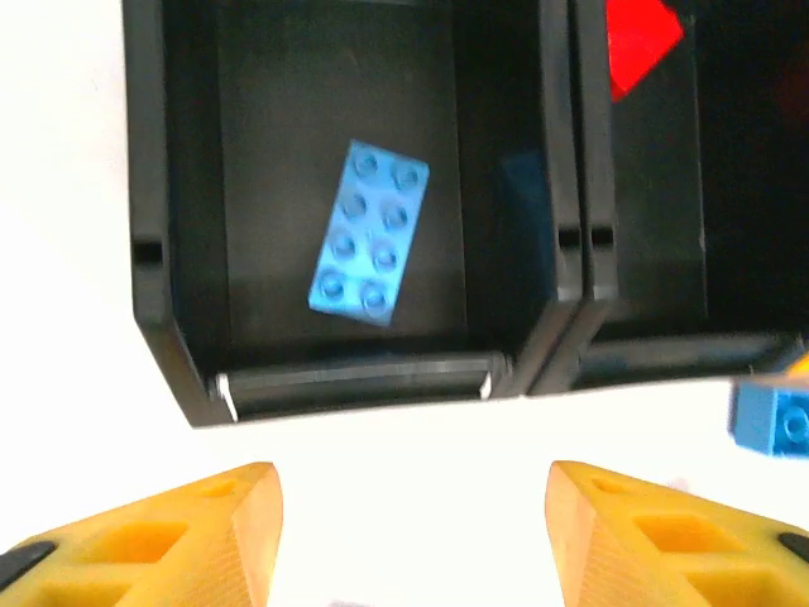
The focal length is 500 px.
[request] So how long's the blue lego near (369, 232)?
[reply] It's about 6.5 centimetres long.
